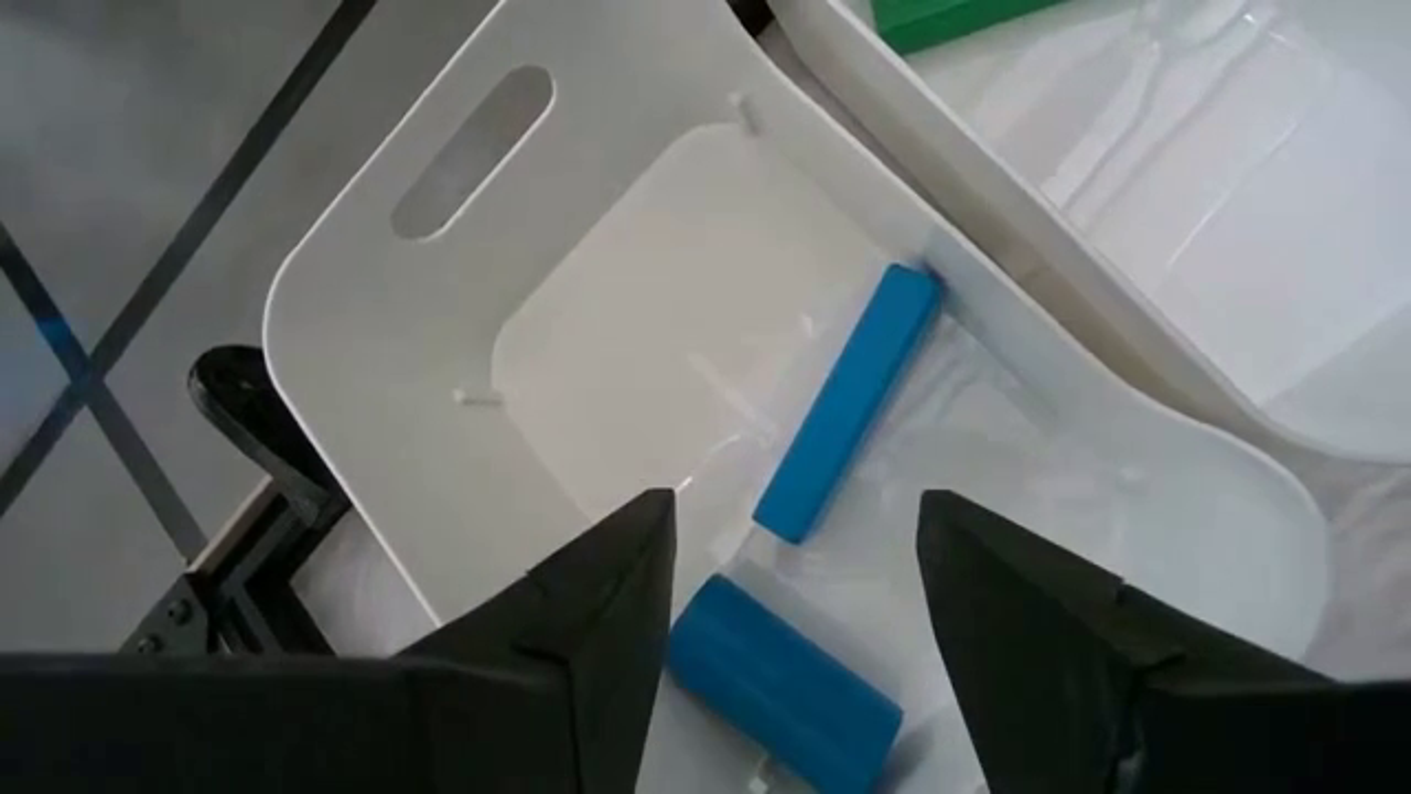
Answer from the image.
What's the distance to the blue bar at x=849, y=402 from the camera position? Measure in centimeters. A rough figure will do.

approx. 19cm

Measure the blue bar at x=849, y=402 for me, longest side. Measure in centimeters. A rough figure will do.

approx. 8cm

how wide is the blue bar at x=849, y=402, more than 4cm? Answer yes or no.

no

